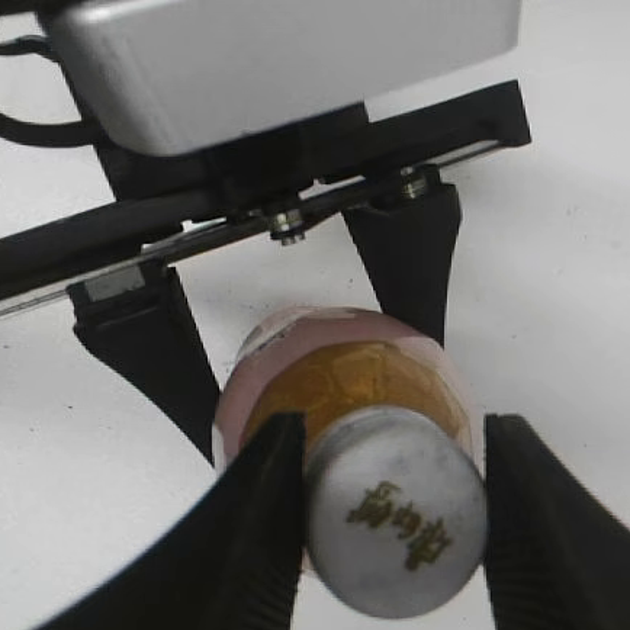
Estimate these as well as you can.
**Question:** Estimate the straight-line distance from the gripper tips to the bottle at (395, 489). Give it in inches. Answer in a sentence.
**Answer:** The bottle at (395, 489) sits 0.5 in from the gripper's fingertips.

